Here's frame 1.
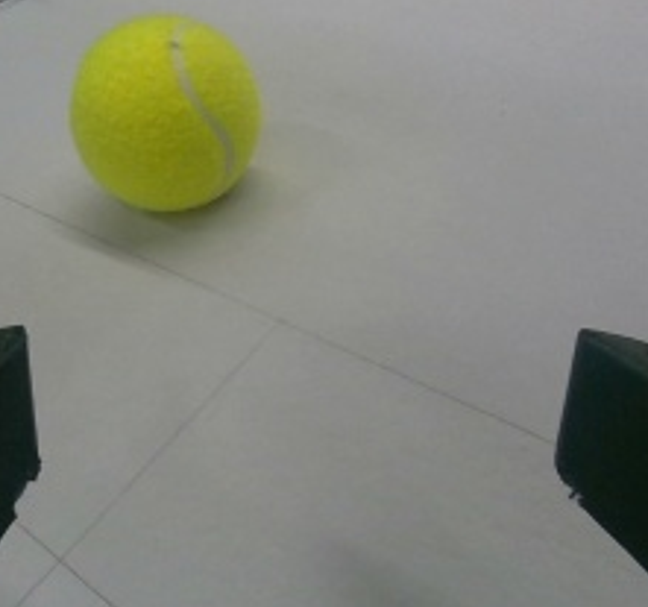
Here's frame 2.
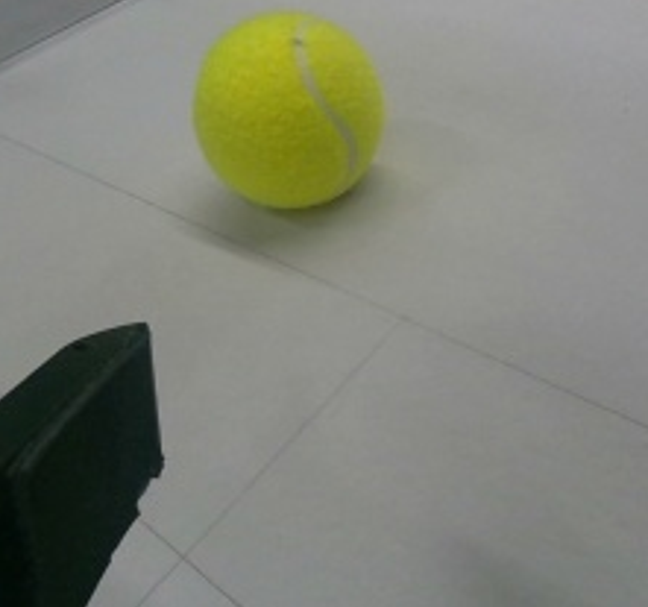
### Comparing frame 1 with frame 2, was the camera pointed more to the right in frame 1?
yes

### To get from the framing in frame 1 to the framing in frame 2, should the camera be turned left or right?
left

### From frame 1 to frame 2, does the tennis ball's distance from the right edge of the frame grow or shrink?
shrink

